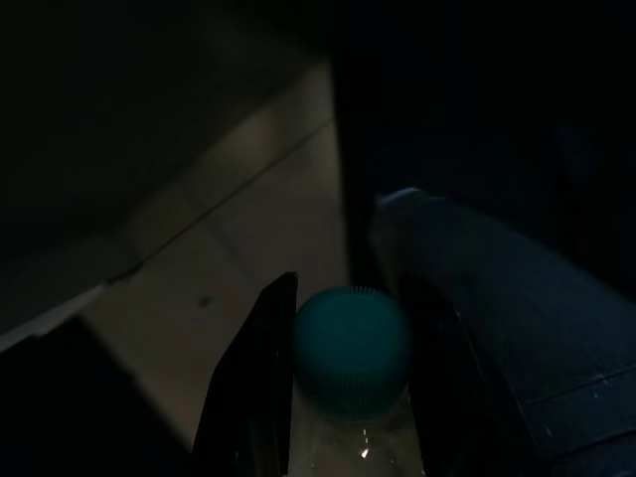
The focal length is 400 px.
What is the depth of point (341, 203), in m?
0.615
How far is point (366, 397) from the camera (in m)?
0.081
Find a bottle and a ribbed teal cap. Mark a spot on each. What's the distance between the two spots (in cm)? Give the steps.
Bottle: at (352, 416), depth ≈ 8.5 cm
Ribbed teal cap: at (352, 335), depth ≈ 8.3 cm
Offset across the image ≈ 1.8 cm
Depth offset = 8.5 - 8.3 = 0.2 cm
Distance = √(offset across the image² + depth offset²) = √(1.8² + 0.2²) = 1.8 cm
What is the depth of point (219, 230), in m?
0.637
